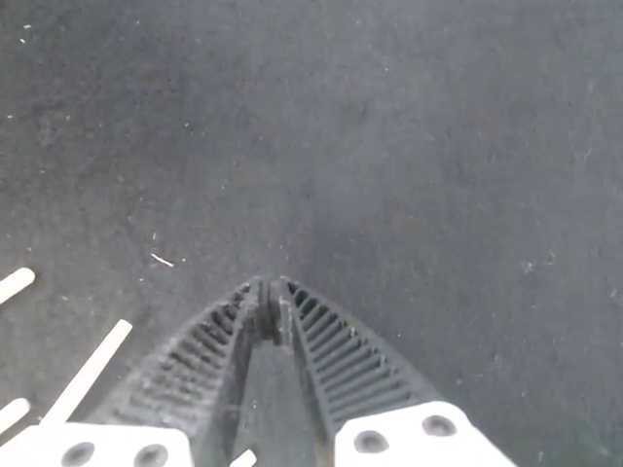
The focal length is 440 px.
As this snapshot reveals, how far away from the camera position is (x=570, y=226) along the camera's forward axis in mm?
175

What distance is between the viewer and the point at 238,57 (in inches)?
6.53

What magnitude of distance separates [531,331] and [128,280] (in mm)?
149

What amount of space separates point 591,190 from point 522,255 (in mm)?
41

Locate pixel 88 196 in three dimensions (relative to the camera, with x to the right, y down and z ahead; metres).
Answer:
(-0.075, -0.011, 0.152)

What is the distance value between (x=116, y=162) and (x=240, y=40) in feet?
0.21

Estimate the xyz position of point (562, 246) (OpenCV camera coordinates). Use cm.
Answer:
(10.0, 0.7, 17.4)

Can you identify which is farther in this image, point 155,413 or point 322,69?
point 322,69

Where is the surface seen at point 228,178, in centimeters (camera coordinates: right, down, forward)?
(-2.8, -1.8, 15.9)

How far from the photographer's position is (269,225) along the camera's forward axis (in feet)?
0.52

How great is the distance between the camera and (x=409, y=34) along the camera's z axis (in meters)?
0.18

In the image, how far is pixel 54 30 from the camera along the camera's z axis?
15.8cm

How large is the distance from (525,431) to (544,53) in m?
0.15

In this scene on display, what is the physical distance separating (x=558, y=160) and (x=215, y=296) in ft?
0.47

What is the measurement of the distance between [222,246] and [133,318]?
3.8cm

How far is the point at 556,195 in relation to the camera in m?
0.18

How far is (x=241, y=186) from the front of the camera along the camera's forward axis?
0.524ft

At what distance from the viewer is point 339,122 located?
0.17 meters

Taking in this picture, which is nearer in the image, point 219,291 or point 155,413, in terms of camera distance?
point 155,413

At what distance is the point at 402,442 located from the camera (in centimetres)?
7.7
